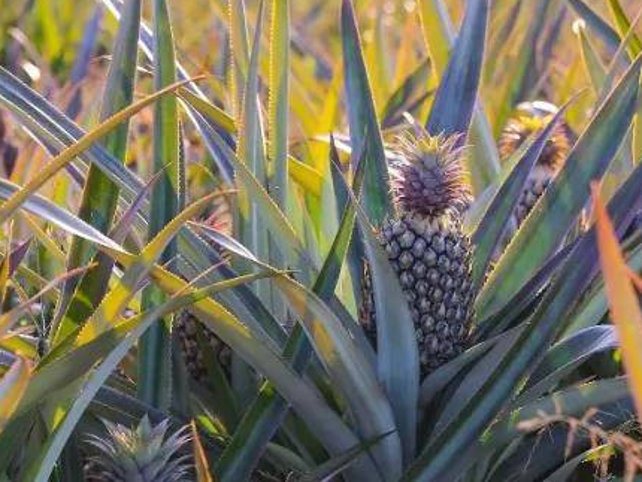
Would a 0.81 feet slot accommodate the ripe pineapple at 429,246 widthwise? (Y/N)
Y
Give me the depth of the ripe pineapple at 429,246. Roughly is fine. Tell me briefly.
In camera coordinates, the ripe pineapple at 429,246 has a depth of 7 feet.
